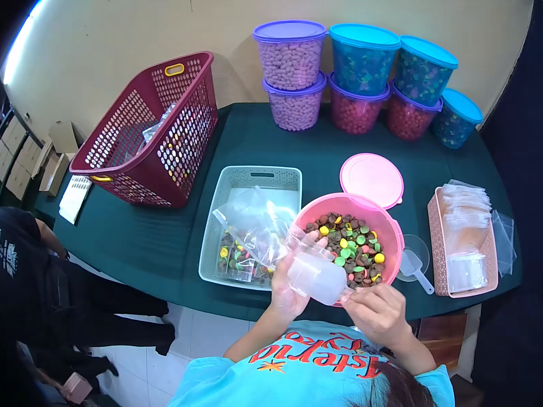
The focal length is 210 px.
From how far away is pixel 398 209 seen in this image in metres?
0.522

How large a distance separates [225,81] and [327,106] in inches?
17.25

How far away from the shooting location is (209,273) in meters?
0.493

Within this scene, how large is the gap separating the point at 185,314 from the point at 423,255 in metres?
1.391

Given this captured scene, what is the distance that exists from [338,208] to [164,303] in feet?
4.061

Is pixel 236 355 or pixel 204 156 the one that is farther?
pixel 204 156

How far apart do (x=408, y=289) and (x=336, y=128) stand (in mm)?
575

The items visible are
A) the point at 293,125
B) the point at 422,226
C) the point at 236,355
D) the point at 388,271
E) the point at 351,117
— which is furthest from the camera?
the point at 293,125

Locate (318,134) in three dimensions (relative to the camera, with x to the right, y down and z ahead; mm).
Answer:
(162, -242, 689)

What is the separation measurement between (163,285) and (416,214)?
0.777 metres

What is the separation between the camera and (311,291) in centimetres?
25.1

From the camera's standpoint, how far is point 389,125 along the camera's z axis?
2.093 ft

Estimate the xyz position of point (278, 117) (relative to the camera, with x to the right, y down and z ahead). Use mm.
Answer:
(21, -296, 676)

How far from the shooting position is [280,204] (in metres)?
0.602

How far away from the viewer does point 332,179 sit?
596mm

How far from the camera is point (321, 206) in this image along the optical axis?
46.2 cm

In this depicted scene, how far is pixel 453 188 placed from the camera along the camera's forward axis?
1.334 feet

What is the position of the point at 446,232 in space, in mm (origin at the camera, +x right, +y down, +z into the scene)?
(448, 82, 394)

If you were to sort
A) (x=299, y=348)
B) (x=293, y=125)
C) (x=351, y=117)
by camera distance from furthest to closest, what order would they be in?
1. (x=293, y=125)
2. (x=351, y=117)
3. (x=299, y=348)

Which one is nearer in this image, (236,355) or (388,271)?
(236,355)

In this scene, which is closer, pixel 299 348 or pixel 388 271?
pixel 299 348

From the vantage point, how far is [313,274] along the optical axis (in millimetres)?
250

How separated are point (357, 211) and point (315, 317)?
0.264 m
